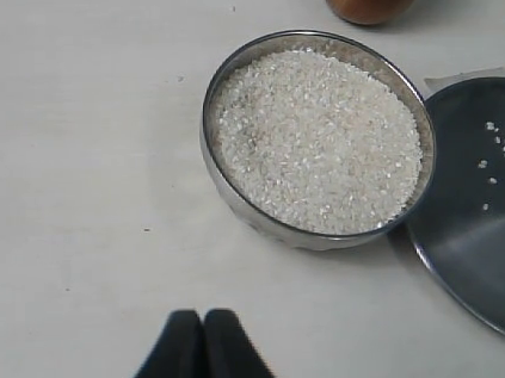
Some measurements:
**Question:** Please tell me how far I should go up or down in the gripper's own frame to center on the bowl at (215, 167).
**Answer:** 2.3 centimeters down.

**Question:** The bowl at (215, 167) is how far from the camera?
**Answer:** 31.7 centimeters.

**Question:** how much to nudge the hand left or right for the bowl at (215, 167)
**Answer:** 0.9 centimeters to the right.

